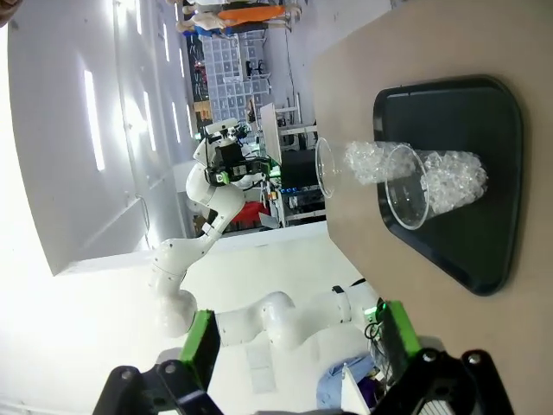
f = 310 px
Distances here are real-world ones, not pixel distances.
<question>Calculate the distance from point [14, 340] to point [493, 24]. No need to be exact.</question>
<answer>217cm</answer>
<question>Point [201, 98] and point [493, 24]: which one is nearer to the camera?</question>
<answer>point [493, 24]</answer>
<question>Distance of point [106, 227] from the lens? No need to be exact.</question>
<answer>228cm</answer>
<question>Measure point [478, 110] to point [120, 118], straight line. No need to be exact.</question>
<answer>321cm</answer>
<question>ok so point [14, 340] and point [478, 110], which one is further away from the camera in this shot</question>
<answer>point [14, 340]</answer>
<question>Which sits in front relative to the camera, point [120, 118] or point [29, 188]?</question>
<answer>point [29, 188]</answer>
